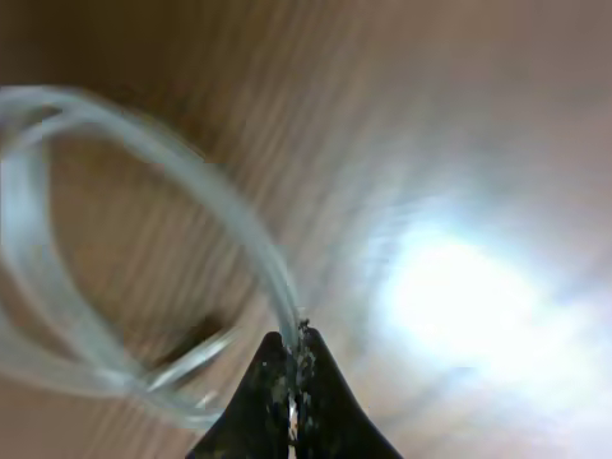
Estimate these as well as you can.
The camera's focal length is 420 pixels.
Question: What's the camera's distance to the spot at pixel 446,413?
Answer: Approximately 173 mm.

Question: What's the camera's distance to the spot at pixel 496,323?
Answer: Approximately 155 mm.

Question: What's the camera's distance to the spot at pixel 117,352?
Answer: Approximately 152 mm.

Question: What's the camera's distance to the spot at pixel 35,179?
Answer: Approximately 124 mm.

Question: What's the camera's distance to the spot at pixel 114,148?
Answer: Approximately 121 mm.

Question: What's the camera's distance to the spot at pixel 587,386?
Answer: Approximately 170 mm.

